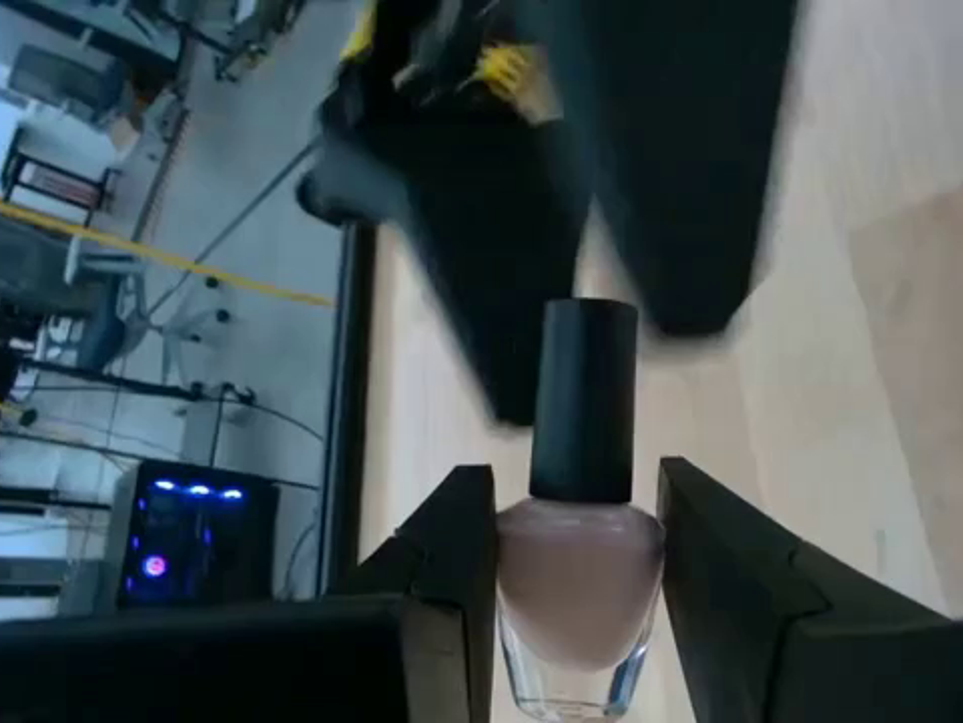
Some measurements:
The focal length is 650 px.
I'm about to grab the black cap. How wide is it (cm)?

Approximately 1.4 cm.

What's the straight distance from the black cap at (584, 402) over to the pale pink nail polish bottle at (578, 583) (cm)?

Approximately 2.5 cm.

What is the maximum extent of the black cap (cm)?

Approximately 2.9 cm.

